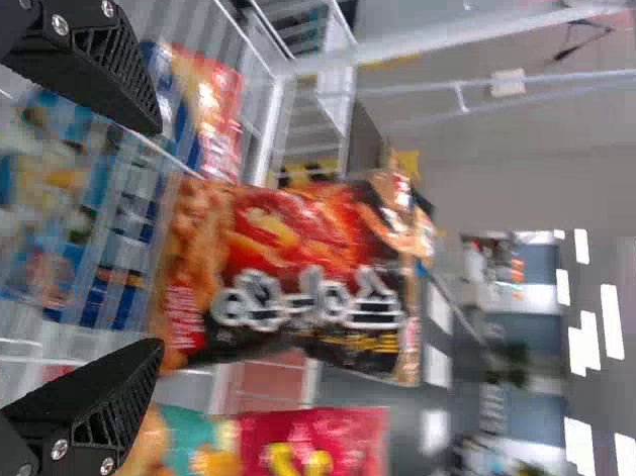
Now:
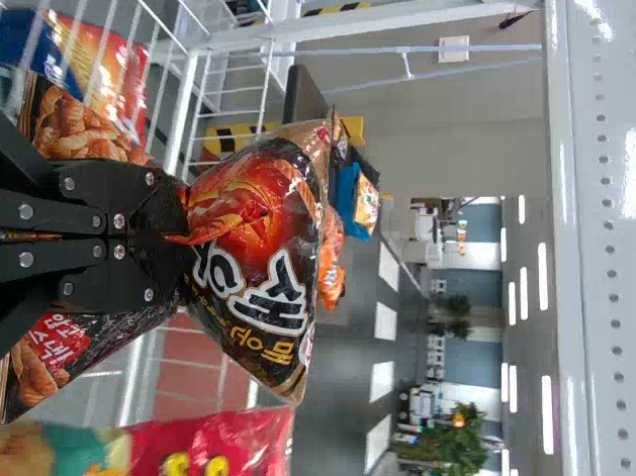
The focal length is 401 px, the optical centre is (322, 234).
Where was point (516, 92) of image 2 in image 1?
[577, 121]
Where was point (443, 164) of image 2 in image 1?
[500, 197]
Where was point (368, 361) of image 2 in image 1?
[420, 409]
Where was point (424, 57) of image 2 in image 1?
[478, 90]
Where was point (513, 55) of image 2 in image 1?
[572, 85]
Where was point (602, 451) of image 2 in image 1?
out of view
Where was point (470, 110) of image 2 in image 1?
[529, 141]
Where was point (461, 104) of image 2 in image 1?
[519, 136]
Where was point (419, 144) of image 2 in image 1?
[475, 177]
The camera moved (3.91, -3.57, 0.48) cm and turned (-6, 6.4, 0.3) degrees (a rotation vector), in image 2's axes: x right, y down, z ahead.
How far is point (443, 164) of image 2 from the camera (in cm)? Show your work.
Same point in image 1: (500, 197)
Lens distortion: small
Without the rotation = (500, 197) rotated by (6, -6.4, -0.3) degrees = (451, 156)
Shift in x = 451 - 443 = 8 px, too small to triangulate
Depth ≈ 185.7 cm
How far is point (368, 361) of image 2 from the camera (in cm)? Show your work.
Same point in image 1: (420, 409)
Lens distortion: small
Without the rotation = (420, 409) rotated by (6, -6.4, -0.3) degrees = (372, 358)
Shift in x = 372 - 368 = 4 px, too small to triangulate
Depth ≈ 533.5 cm
